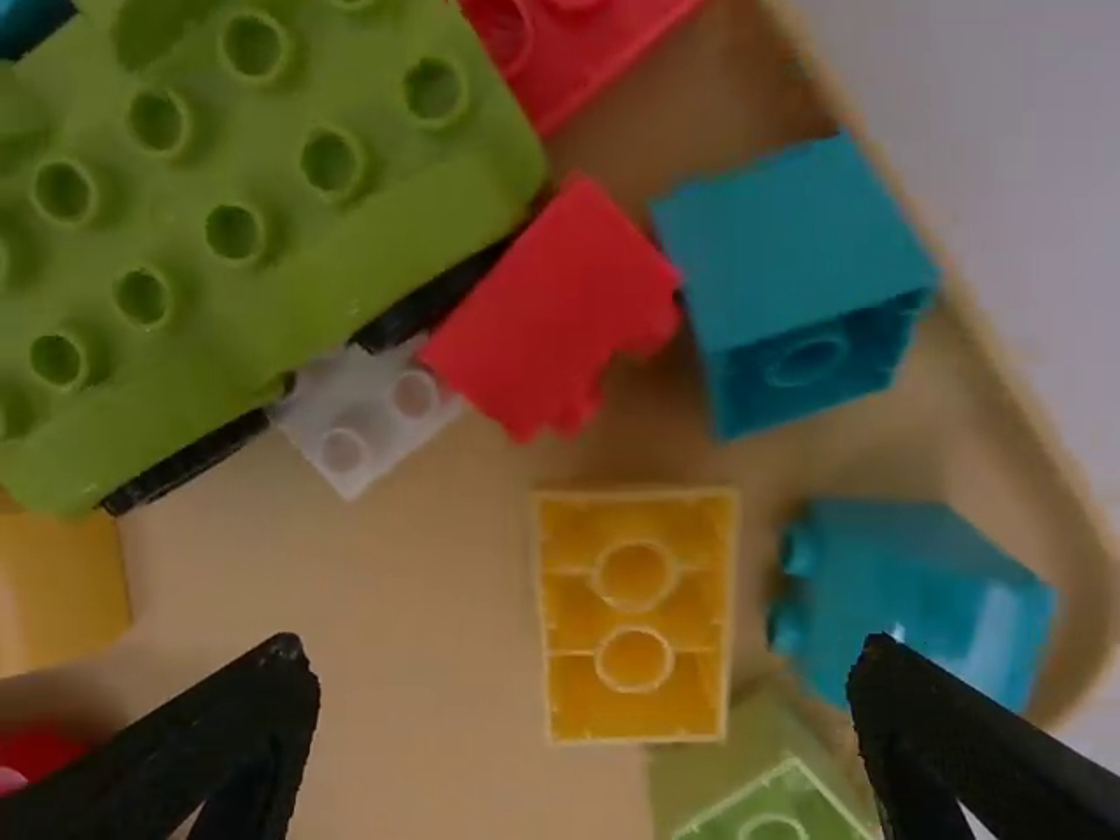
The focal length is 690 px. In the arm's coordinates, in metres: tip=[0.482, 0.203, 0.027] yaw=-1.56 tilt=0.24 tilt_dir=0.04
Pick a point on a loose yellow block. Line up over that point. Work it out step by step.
Loose yellow block: at (634, 608)
Going straight down, the gripper lands at: (579, 602)
Gap right in the picture ≈ 0.010 m
Gap up in the picture ≈ 0.001 m
Picture right, in the arm's axes = (cos(yaw), sin(yaw)) = (cos(-1.56), sin(-1.56)) = (0.011, -1.000)
Picture up, in the arm's axes = (-sin(yaw), cos(yaw)) = (1.000, 0.011)
Move = gap right × picture right + gap up × picture up = 0.010 × (0.011, -1.000) + 0.001 × (1.000, 0.011) = (0.001, -0.010) m
New position = tip + move = (0.482, 0.203) + (0.001, -0.010) = (0.483, 0.193) m
Length of the move = √(0.001² + (-0.010)²) = 0.010 m
Already lined up (within 0.02 m)? 0.010 < 0.02, so yes
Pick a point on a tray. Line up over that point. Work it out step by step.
Tray: at (403, 613)
Going straight down, the gripper lands at: (579, 602)
Gap right in the picture ≈ -0.035 m
Gap up in the picture ≈ -0.013 m
Picture right, in the arm's axes = (cos(yaw), sin(yaw)) = (cos(-1.56), sin(-1.56)) = (0.011, -1.000)
Picture up, in the arm's axes = (-sin(yaw), cos(yaw)) = (1.000, 0.011)
Move = gap right × picture right + gap up × picture up = -0.035 × (0.011, -1.000) + (-0.013) × (1.000, 0.011) = (-0.013, 0.035) m
New position = tip + move = (0.482, 0.203) + (-0.013, 0.035) = (0.469, 0.238) m
Length of the move = √((-0.013)² + 0.035²) = 0.037 m
Already lined up (within 0.02 m)? 0.037 ≥ 0.02, so no
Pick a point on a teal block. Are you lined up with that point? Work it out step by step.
Teal block: at (919, 595)
Going straight down, the gripper lands at: (579, 602)
Gap right in the picture ≈ 0.055 m
Gap up in the picture ≈ 0.004 m
Picture right, in the arm's axes = (cos(yaw), sin(yaw)) = (cos(-1.56), sin(-1.56)) = (0.011, -1.000)
Picture up, in the arm's axes = (-sin(yaw), cos(yaw)) = (1.000, 0.011)
Move = gap right × picture right + gap up × picture up = 0.055 × (0.011, -1.000) + 0.004 × (1.000, 0.011) = (0.005, -0.055) m
New position = tip + move = (0.482, 0.203) + (0.005, -0.055) = (0.487, 0.148) m
Length of the move = √(0.005² + (-0.055)²) = 0.055 m
Lined up (within 0.02 m)? 0.055 ≥ 0.02, so no
